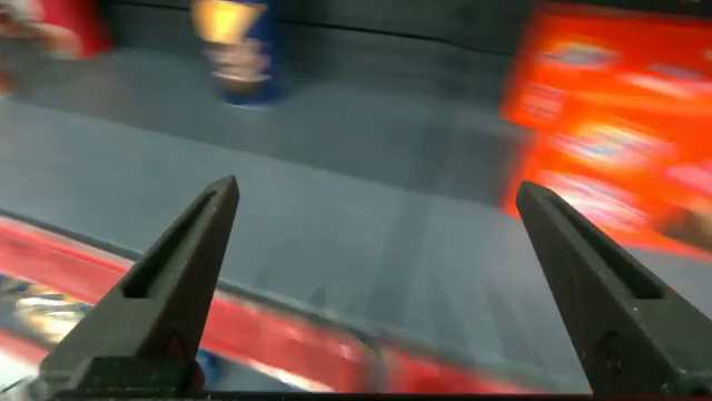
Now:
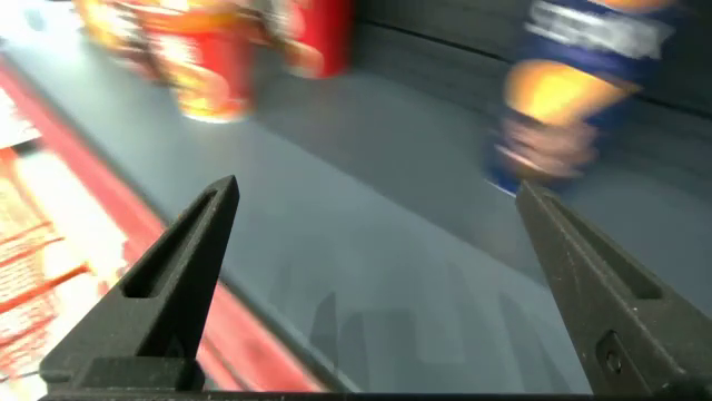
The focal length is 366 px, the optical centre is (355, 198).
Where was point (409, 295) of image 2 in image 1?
[148, 182]
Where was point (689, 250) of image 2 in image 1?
[351, 116]
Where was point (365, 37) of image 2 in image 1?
[114, 14]
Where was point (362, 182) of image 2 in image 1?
[117, 123]
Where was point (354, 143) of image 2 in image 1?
[113, 99]
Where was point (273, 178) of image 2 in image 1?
[30, 136]
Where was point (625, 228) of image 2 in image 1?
[315, 113]
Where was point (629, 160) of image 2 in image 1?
[326, 73]
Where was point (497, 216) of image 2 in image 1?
[226, 123]
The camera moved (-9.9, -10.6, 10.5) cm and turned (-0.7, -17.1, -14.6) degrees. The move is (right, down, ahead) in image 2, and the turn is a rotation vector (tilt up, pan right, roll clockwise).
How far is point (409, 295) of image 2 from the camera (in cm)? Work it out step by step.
Same point in image 1: (148, 182)
Lens distortion: small
With the camera's turn undone = (148, 182) rotated by (0.7, 17.1, 14.6) degrees = (283, 146)
Shift in y = 146 - 295 = -149 px
Pixels from centre = 146 - 198 = -52 px
Depth = (focal length * move down - pixels from centre * move ahead) / shift = (366 * (-10.6) - (-52) * 10.5) / (-149) = (-3879.6 - (-546)) / (-149) = -3333.6 / (-149) = 22.4 cm
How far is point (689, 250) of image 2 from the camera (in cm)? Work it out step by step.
Same point in image 1: (351, 116)
Lens distortion: small
With the camera's turn undone = (351, 116) rotated by (0.7, 17.1, 14.6) degrees = (485, 123)
Shift in x = 485 - 689 = -204 px
Pixels from centre = 485 - 355 = 130 px
Depth = (focal length * move right - pixels from centre * move ahead) / shift = (366 * (-9.9) - 130 * 10.5) / (-204) = (-3623.4 - 1365) / (-204) = -4988.4 / (-204) = 24.5 cm
